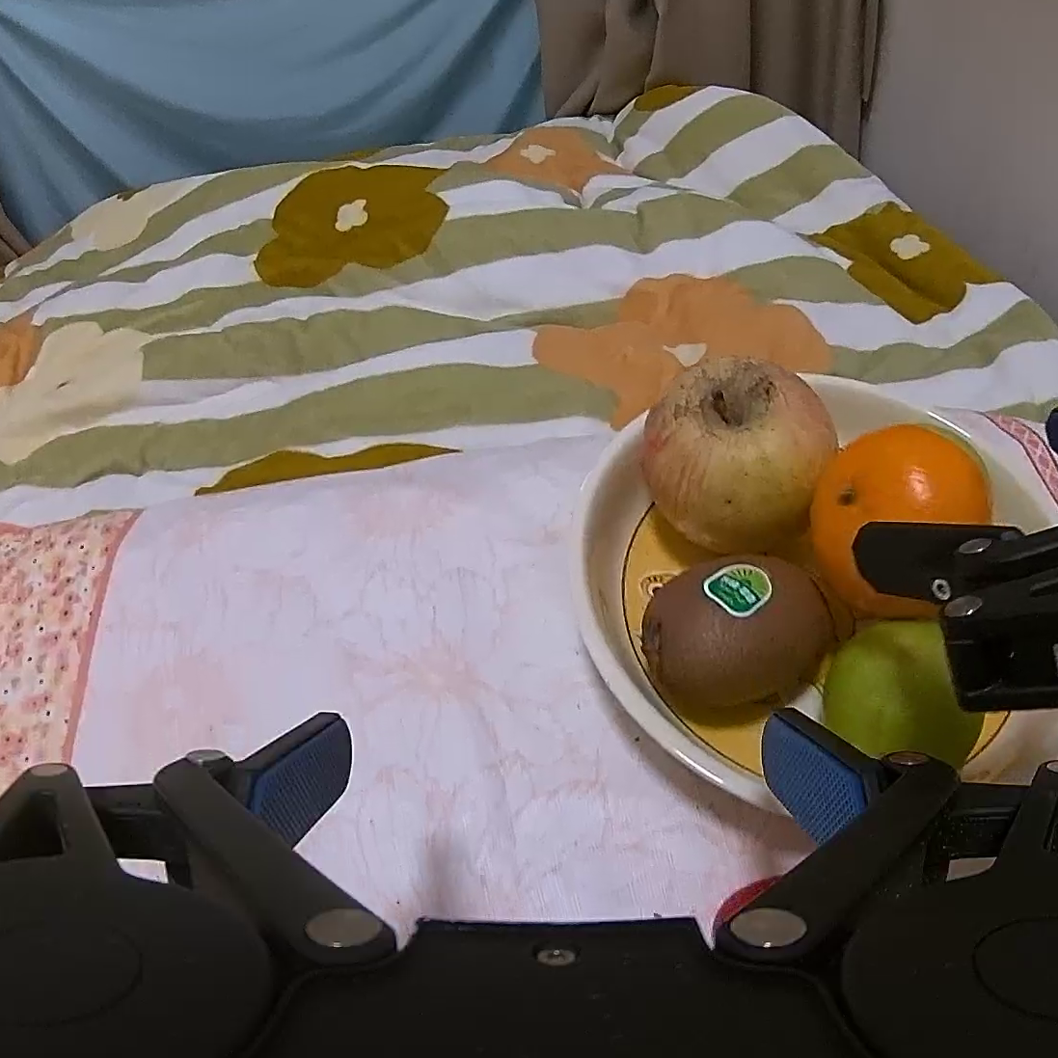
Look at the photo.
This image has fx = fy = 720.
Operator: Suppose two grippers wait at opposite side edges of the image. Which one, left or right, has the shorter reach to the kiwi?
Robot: Right.
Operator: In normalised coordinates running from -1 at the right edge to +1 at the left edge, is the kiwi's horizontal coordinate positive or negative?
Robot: Negative.
